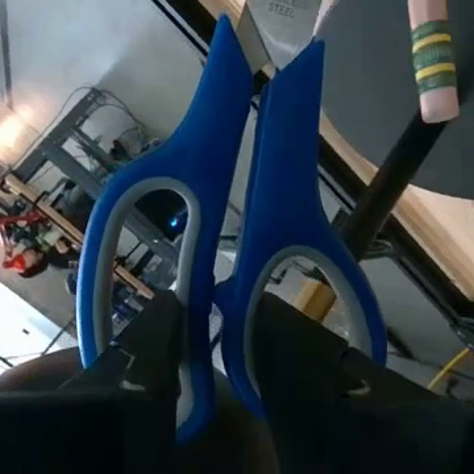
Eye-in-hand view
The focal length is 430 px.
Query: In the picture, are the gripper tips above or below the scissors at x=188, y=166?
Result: below
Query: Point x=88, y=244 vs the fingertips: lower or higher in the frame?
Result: higher
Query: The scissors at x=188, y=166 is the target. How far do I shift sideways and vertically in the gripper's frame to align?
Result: 1.0 centimetres to the left, 3.6 centimetres up
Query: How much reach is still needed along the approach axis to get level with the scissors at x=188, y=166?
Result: approx. 1.2 centimetres
